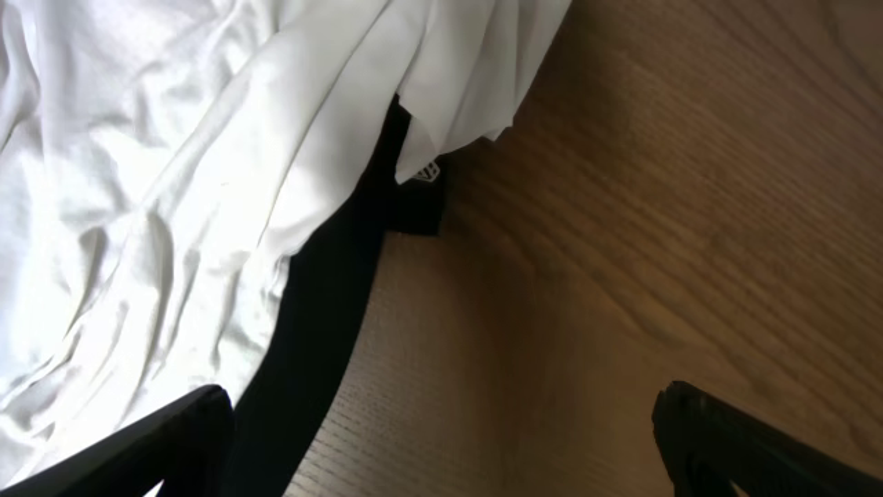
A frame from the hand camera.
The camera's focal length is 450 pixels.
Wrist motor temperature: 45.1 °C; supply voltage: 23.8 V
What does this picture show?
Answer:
A wrist camera's view of crumpled white fabric and some black material on a brown wood-grain surface, with the gripper's dark tips at the bottom.
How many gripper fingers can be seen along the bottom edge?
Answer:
Two
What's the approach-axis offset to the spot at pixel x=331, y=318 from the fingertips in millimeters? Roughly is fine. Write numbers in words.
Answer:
One hundred twenty-four millimetres
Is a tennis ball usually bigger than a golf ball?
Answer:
Yes, a tennis ball is bigger than a golf ball.
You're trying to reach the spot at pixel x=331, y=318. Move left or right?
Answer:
Left
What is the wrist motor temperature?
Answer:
45.1 °C
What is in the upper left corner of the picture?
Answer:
White fabric
